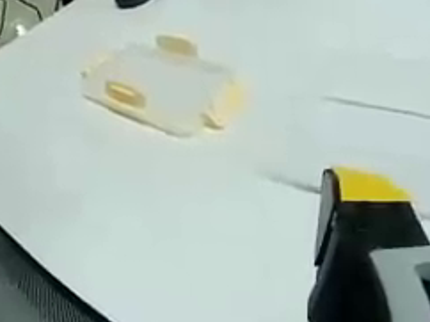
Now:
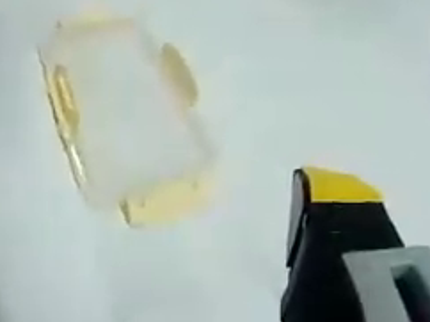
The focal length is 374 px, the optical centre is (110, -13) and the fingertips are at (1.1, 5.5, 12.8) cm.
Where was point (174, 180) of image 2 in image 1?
[220, 88]
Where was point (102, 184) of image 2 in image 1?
[182, 121]
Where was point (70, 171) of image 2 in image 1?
[156, 131]
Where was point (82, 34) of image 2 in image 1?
[103, 68]
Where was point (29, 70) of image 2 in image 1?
[84, 108]
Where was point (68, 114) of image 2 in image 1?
[134, 101]
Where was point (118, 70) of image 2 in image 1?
[139, 71]
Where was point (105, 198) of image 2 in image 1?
[190, 126]
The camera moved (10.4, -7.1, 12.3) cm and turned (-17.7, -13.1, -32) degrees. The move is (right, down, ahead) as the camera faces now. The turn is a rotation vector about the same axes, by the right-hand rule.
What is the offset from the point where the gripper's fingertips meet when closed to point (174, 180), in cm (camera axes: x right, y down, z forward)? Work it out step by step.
Match in image 1: (220, 88)
Lens distortion: large, but it has little effect on this depth
With the camera's turn undone = (220, 88) rotated by (17.7, 13.1, 32) degrees = (264, 46)
Shift in y = 46 − 180 = -134 px
Pixels from centre = 46 − (-13) = 59 px
Depth = (focal length × move down − pixels from centre × move ahead) / shift = (374 × (-7.1) − 59 × 12.3) / (-134) = (-2655.4 − 725.7) / (-134) = -3381.1 / (-134) = 25.2 cm
Right of the camera ≈ 4.9 cm
Down from the camera ≈ 14.4 cm
From the fingertips = (right, down, depth) − fingertips = (4.9, 14.4, 25.2) − (1.1, 5.5, 12.8) = (3.8, 8.9, 12.4) cm
Would closing now pinch that exact spot? no
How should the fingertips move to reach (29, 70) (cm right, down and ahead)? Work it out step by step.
Match in image 1: (84, 108)
Lens distortion: small
With the camera's turn undone = (84, 108) rotated by (17.7, 13.1, 32) degrees = (139, -14)
Shift in x = 139 − 29 = 110 px
Pixels from centre = 139 − 110 = 29 px
Depth = (focal length × move right − pixels from centre × move ahead) / shift = (374 × 10.4 − 29 × 12.3) / 110 = (3889.6 − 356.7) / 110 = 3532.9 / 110 = 32.1 cm
Right of the camera ≈ -7.2 cm
Down from the camera ≈ 7.3 cm
From the fingertips = (right, down, depth) − fingertips = (-7.2, 7.3, 32.1) − (1.1, 5.5, 12.8) = (-8.3, 1.8, 19.3) cm
Would closing now pinch that exact spot? no
